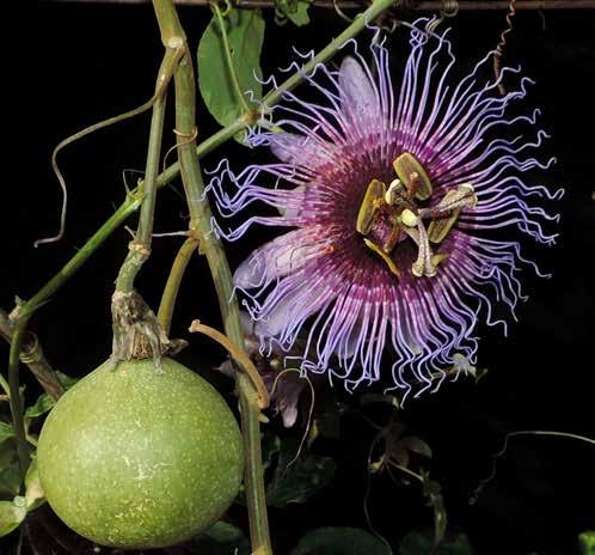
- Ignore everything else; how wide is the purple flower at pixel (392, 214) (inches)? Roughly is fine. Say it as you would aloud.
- Four inches.
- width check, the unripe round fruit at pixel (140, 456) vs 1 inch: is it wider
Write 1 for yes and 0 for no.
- 1
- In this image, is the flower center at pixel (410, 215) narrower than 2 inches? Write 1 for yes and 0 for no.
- 1
